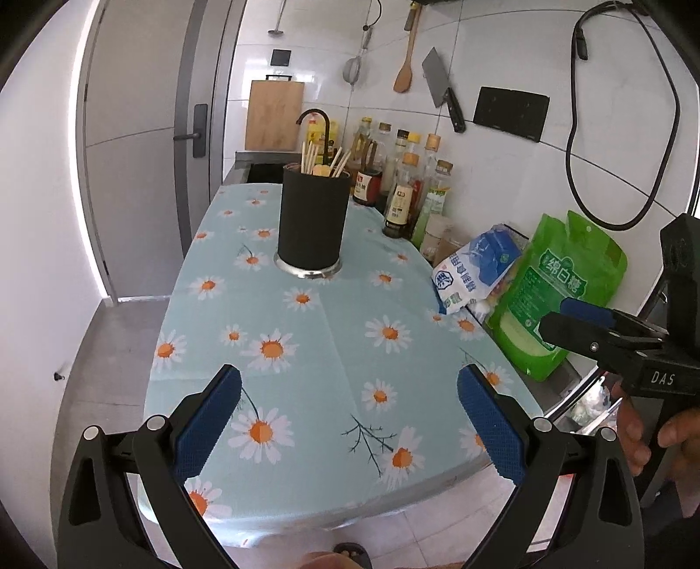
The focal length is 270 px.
In camera coordinates, the surface at <191, 212> has a depth of 1225 mm.
The surface at <134, 325> appears at a camera distance of 1252 mm.
The actual distance between the surface at <134, 325> and the surface at <214, 218> is close to 1283 mm.
